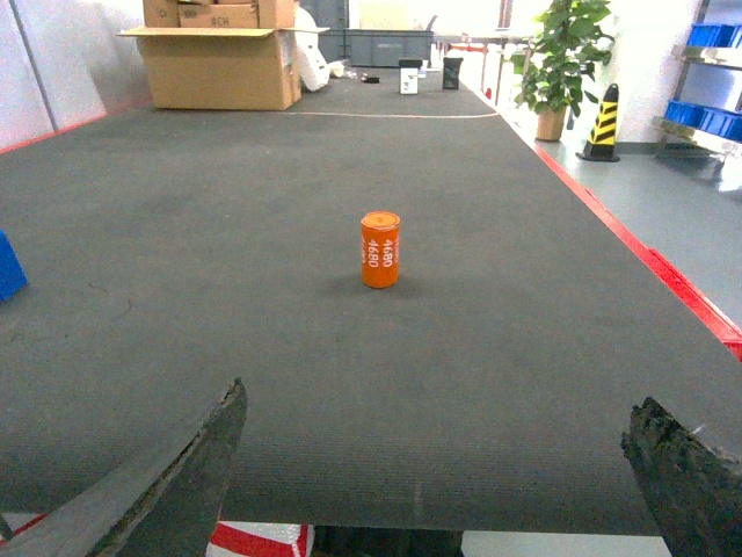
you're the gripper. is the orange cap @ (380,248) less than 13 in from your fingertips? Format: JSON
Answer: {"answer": false}
